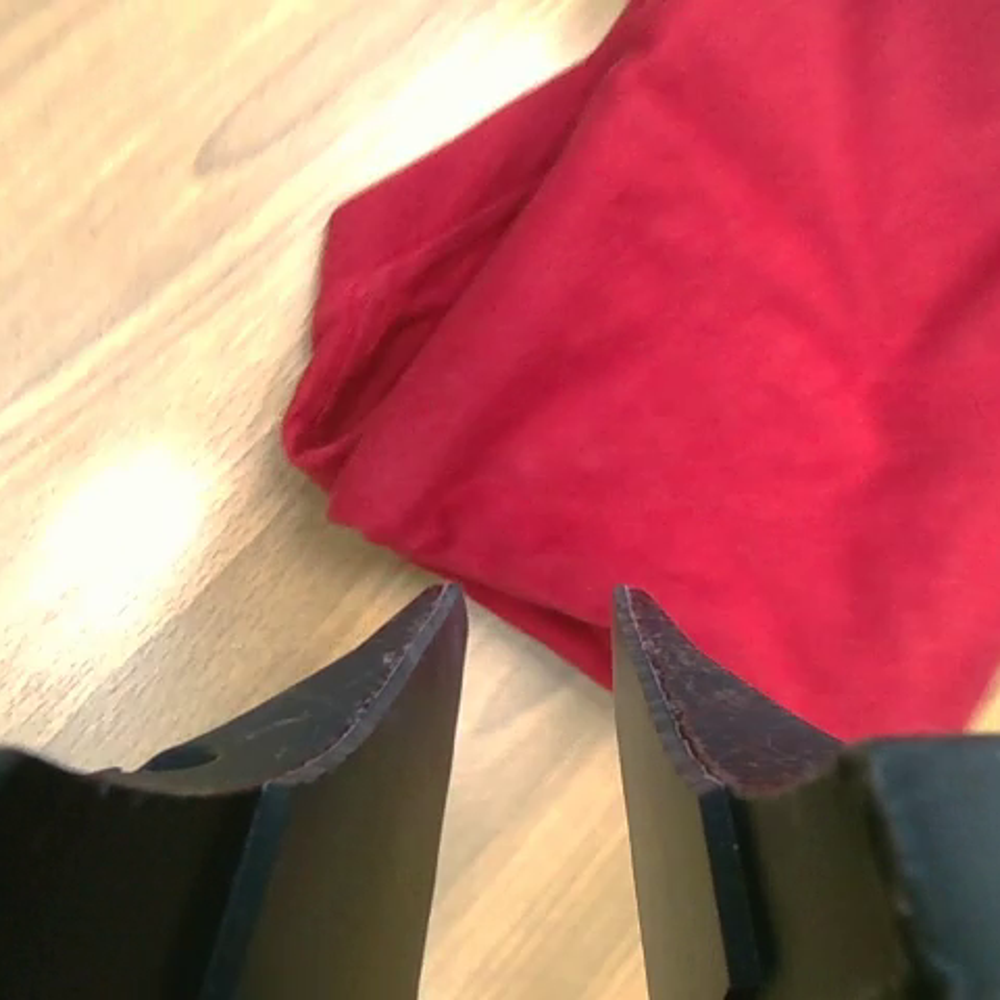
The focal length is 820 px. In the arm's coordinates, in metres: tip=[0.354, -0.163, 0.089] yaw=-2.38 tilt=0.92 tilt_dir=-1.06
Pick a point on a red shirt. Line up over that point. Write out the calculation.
Red shirt: pixel (813, 313)
Going straight down, the gripper lands at: (481, 578)
Error right in the picture ~ 0.094 m
Error up in the picture ~ 0.069 m
Picture right, in the arm's axes = (cos(yaw), sin(yaw)) = (cos(-2.38), sin(-2.38)) = (-0.724, -0.690)
Picture up, in the arm's axes = (-sin(yaw), cos(yaw)) = (0.690, -0.724)
Move = error right * picture right + error up * picture up = 0.094 * (-0.724, -0.690) + 0.069 * (0.690, -0.724) = (-0.020, -0.115) m
Goal = tip + move = (0.354, -0.163) + (-0.020, -0.115) = (0.334, -0.278) m
Length of the move = sqrt((-0.020)**2 + (-0.115)**2) = 0.117 m
Already lined up (within 0.02 m)? 0.117 >= 0.02, so no
